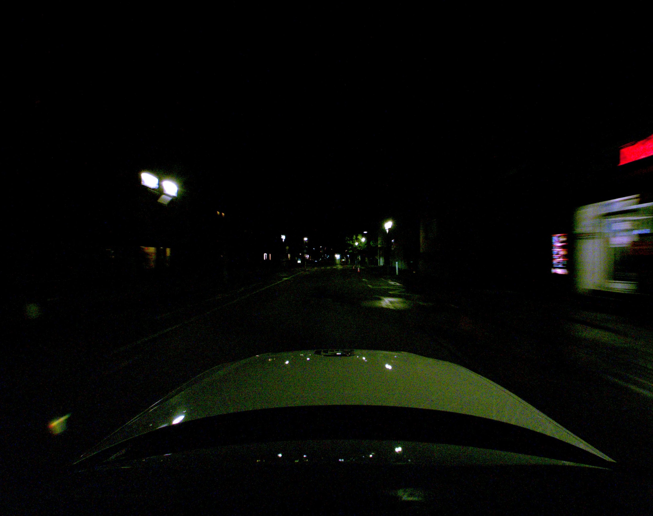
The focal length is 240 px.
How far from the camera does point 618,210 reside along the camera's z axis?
6.71 metres

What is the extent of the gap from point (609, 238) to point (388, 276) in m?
12.7

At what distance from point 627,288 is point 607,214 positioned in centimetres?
221

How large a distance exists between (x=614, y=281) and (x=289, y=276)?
18.4 metres

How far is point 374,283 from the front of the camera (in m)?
14.4

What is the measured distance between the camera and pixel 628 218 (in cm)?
729

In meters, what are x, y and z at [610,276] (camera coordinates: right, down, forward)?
(8.65, 0.62, 7.55)

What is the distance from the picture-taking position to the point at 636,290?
19.2 feet

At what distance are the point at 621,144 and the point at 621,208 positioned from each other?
23.8ft

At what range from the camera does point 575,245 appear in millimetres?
7312

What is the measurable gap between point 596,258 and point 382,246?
29.0 meters

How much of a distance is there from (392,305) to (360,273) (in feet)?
51.0

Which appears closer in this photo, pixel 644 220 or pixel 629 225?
pixel 644 220

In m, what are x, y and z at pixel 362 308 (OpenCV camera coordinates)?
(0.97, 1.55, 7.44)

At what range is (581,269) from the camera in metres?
7.21

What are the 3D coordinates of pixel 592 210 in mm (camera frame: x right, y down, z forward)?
(7718, -1354, 7212)

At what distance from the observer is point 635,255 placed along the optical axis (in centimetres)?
590

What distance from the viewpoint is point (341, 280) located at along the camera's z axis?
1680 cm

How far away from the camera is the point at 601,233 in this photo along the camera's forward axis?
288 inches
